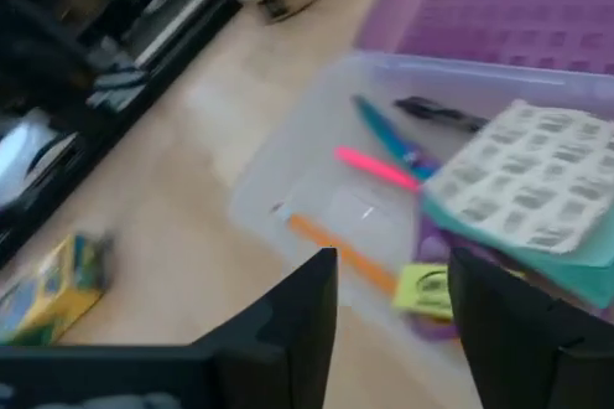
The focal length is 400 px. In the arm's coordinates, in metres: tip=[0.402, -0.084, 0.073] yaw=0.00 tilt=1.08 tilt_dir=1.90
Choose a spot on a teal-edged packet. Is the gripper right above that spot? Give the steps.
Teal-edged packet: pixel (562, 198)
Where the gripper would land: (479, 337)
Error right in the picture ≈ 0.046 m
Error up in the picture ≈ 0.036 m
Picture right, in the arm's axes = (cos(yaw), sin(yaw)) = (cos(0.00), sin(0.00)) = (1.000, 0.000)
Picture up, in the arm's axes = (-sin(yaw), cos(yaw)) = (0.000, 1.000)
Move = error right × picture right + error up × picture up = 0.046 × (1.000, 0.000) + 0.036 × (0.000, 1.000) = (0.046, 0.036) m
New position = tip + move = (0.402, -0.084) + (0.046, 0.036) = (0.448, -0.048) m
Distance to move = √(0.046² + 0.036²) = 0.058 m
Lined up (within 0.02 m)? 0.058 ≥ 0.02, so no
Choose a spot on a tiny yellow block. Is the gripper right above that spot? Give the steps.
Tiny yellow block: pixel (425, 290)
Where the gripper would land: (479, 337)
Error right in the picture ≈ -0.012 m
Error up in the picture ≈ 0.013 m
Picture right, in the arm's axes = (cos(yaw), sin(yaw)) = (cos(0.00), sin(0.00)) = (1.000, 0.000)
Picture up, in the arm's axes = (-sin(yaw), cos(yaw)) = (0.000, 1.000)
Move = error right × picture right + error up × picture up = -0.012 × (1.000, 0.000) + 0.013 × (0.000, 1.000) = (-0.012, 0.013) m
New position = tip + move = (0.402, -0.084) + (-0.012, 0.013) = (0.390, -0.071) m
Distance to move = √((-0.012)² + 0.013²) = 0.018 m
Lined up (within 0.02 m)? 0.018 < 0.02, so yes
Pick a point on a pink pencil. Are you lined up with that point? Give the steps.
Pink pencil: pixel (376, 169)
Where the gripper would land: (479, 337)
Error right in the picture ≈ -0.040 m
Error up in the picture ≈ 0.099 m
Picture right, in the arm's axes = (cos(yaw), sin(yaw)) = (cos(0.00), sin(0.00)) = (1.000, 0.000)
Picture up, in the arm's axes = (-sin(yaw), cos(yaw)) = (0.000, 1.000)
Move = error right × picture right + error up × picture up = -0.040 × (1.000, 0.000) + 0.099 × (0.000, 1.000) = (-0.040, 0.099) m
New position = tip + move = (0.402, -0.084) + (-0.040, 0.099) = (0.362, 0.015) m
Distance to move = √((-0.040)² + 0.099²) = 0.107 m
Lined up (within 0.02 m)? 0.107 ≥ 0.02, so no
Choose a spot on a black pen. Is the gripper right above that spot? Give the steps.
Black pen: pixel (438, 113)
Where the gripper would land: (479, 337)
Error right in the picture ≈ 0.001 m
Error up in the picture ≈ 0.123 m
Picture right, in the arm's axes = (cos(yaw), sin(yaw)) = (cos(0.00), sin(0.00)) = (1.000, 0.000)
Picture up, in the arm's axes = (-sin(yaw), cos(yaw)) = (0.000, 1.000)
Move = error right × picture right + error up × picture up = 0.001 × (1.000, 0.000) + 0.123 × (0.000, 1.000) = (0.001, 0.123) m
New position = tip + move = (0.402, -0.084) + (0.001, 0.123) = (0.403, 0.039) m
Distance to move = √(0.001² + 0.123²) = 0.123 m
Lined up (within 0.02 m)? 0.123 ≥ 0.02, so no
